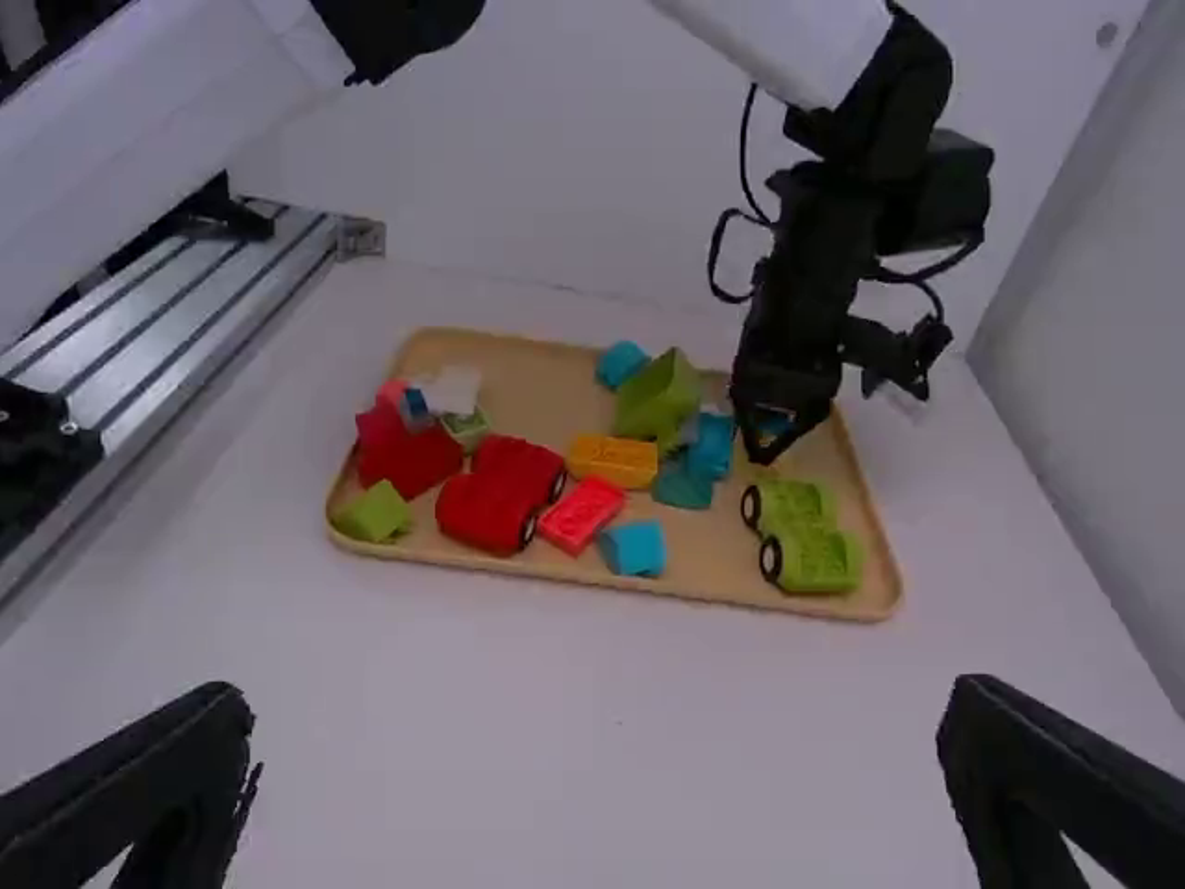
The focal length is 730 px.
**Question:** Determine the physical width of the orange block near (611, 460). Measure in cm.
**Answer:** 3.6

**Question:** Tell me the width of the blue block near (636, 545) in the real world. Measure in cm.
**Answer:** 3.9

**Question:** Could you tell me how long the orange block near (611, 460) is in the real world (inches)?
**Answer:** 2.4

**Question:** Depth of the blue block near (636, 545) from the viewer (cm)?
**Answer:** 45.2

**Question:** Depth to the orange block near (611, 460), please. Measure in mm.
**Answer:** 512

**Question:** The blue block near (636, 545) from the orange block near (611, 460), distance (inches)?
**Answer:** 3.2

